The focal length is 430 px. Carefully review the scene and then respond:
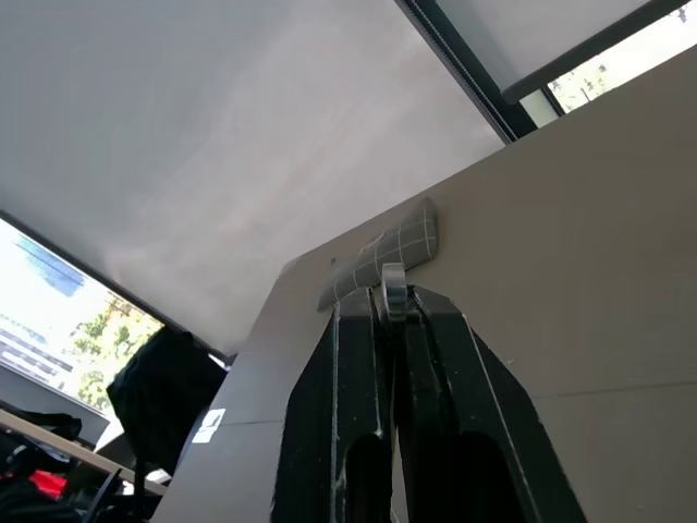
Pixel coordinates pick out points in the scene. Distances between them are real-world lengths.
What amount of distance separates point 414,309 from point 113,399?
1362 millimetres

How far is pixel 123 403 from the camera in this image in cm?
118.5

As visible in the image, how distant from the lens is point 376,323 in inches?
3.16

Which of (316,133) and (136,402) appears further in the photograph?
(136,402)

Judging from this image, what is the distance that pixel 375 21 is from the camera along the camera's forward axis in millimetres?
724

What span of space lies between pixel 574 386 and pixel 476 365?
1.002 feet

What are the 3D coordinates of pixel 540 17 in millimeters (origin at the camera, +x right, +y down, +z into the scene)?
(290, -359, 627)

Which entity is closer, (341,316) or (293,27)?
(341,316)

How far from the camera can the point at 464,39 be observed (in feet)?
2.252

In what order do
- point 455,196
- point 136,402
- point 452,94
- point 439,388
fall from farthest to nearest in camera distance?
point 136,402, point 452,94, point 455,196, point 439,388

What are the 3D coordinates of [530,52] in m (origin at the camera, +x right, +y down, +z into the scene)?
(0.294, -0.329, 0.672)

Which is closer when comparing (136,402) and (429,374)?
(429,374)

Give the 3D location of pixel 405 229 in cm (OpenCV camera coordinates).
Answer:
(8.4, -4.4, 58.6)

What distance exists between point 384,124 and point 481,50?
22.5 cm

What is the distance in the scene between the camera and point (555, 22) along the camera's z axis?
62.4cm

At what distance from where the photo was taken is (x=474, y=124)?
0.813 metres

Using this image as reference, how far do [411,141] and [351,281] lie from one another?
15.07 inches

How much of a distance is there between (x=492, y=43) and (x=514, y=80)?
73 mm

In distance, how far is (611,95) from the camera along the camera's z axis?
49.3 centimetres

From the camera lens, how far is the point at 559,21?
62.1cm

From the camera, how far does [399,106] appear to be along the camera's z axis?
822mm

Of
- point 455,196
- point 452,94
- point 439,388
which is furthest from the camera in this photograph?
point 452,94

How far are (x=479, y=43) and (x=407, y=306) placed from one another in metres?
0.735
